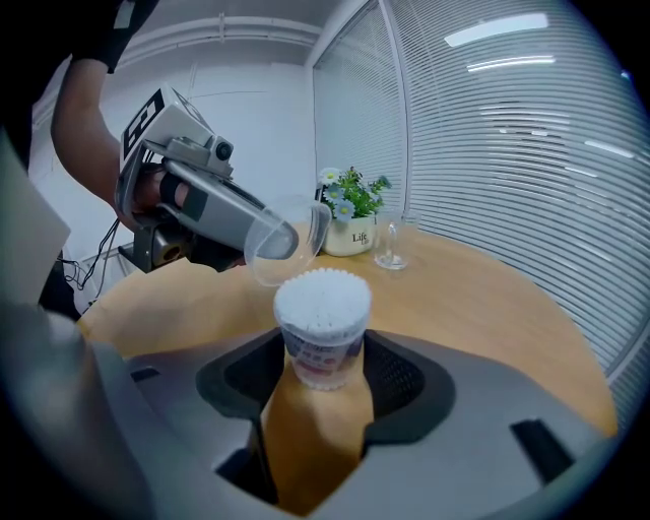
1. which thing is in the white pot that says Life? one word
Flowers
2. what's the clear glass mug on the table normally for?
Holding drinks
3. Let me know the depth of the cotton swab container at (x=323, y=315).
7.4 cm
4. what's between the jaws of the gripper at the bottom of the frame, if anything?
A clear tub packed with white cotton swabs is between the jaws.
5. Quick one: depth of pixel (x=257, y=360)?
6.4 cm
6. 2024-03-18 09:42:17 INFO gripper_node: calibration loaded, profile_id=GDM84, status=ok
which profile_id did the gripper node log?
GDM84
